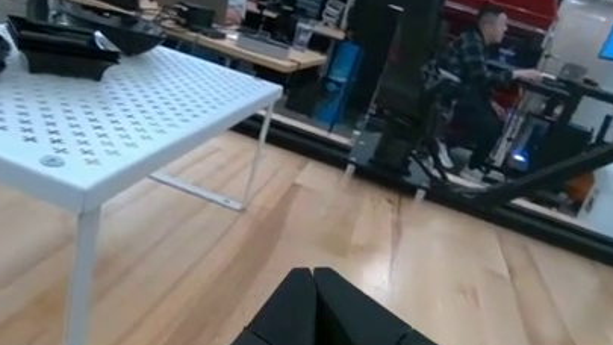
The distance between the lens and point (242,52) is 2.151 m.
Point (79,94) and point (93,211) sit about 0.118 m from each other.
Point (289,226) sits 0.537 m from the camera.
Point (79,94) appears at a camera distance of 0.293 m.
